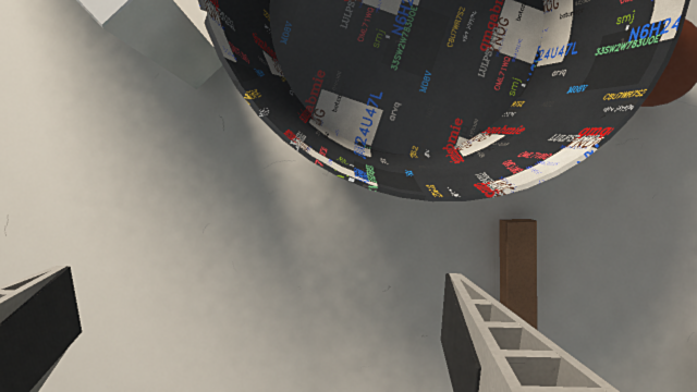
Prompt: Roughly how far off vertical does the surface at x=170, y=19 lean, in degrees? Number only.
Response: 0

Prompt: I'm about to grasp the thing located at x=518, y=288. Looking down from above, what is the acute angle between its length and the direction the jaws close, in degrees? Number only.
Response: 88

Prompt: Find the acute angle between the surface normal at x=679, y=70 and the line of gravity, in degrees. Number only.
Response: 23

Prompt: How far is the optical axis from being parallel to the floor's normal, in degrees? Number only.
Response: 4

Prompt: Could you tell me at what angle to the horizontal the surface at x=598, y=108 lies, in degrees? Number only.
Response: 79

